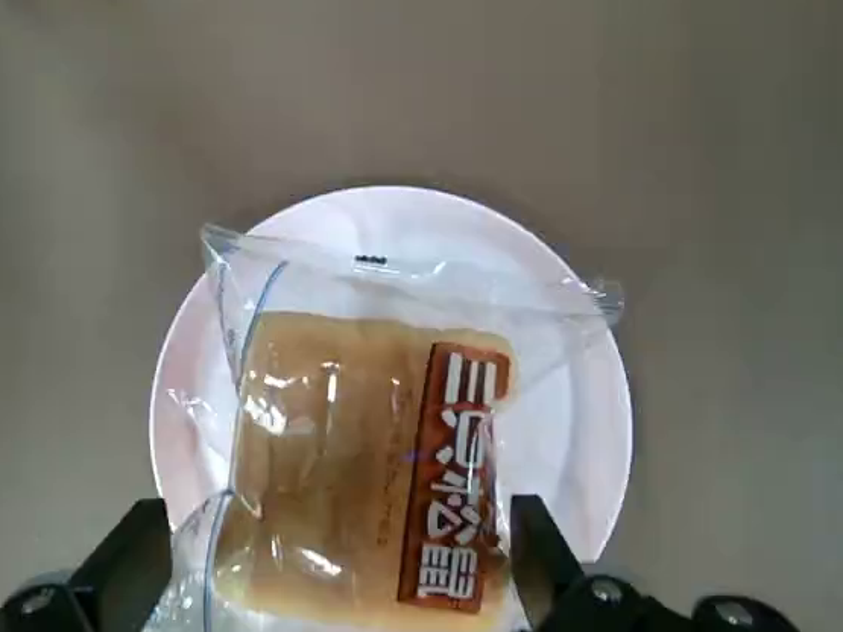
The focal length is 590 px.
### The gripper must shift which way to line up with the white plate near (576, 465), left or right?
right

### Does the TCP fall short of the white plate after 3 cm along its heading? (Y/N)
Y

